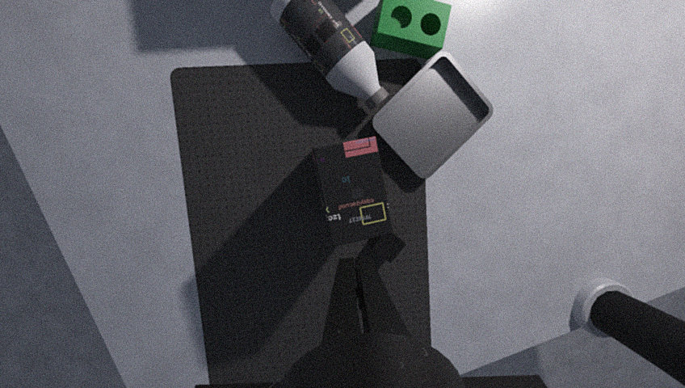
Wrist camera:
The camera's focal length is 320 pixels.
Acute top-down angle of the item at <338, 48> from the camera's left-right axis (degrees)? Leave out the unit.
48
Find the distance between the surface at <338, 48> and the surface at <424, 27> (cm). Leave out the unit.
14
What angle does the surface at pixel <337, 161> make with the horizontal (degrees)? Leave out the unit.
0
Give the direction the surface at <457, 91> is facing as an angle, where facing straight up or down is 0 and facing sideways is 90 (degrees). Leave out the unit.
0
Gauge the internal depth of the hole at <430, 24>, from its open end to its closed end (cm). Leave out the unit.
3
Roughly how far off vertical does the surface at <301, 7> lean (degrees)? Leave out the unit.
75
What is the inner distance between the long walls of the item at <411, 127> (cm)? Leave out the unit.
10
